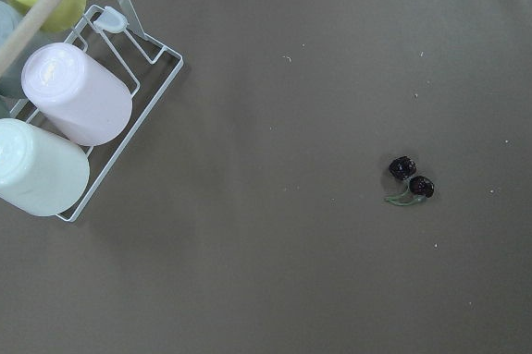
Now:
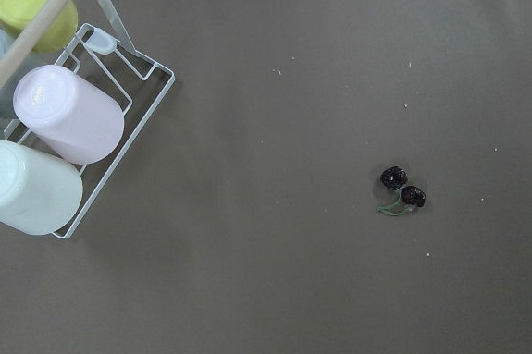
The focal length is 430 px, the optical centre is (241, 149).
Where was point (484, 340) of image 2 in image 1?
[489, 333]
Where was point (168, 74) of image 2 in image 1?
[177, 58]
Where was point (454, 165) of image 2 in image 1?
[464, 157]
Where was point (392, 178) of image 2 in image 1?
[401, 168]
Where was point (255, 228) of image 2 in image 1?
[262, 215]
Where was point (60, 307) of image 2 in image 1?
[64, 290]
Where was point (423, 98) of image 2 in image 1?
[434, 88]
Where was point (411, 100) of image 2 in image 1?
[422, 90]
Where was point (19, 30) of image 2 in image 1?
[28, 6]
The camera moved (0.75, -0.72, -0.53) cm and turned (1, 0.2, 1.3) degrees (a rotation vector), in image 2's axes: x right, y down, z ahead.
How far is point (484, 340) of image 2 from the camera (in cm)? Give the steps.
Match in image 1: (489, 333)
Lens distortion: small
Without the rotation = (489, 333) rotated by (-1, -0.2, -1.3) degrees = (493, 336)
Parallax in x = 493 - 484 = 9 px, too small to triangulate
Estimated depth ~ 46.6 cm
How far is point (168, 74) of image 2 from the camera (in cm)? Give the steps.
Match in image 1: (177, 58)
Lens distortion: small
Without the rotation = (177, 58) rotated by (-1, -0.2, -1.3) degrees = (174, 67)
Parallax in y = 67 - 74 = -7 px, too small to triangulate
Estimated depth ~ 52.7 cm
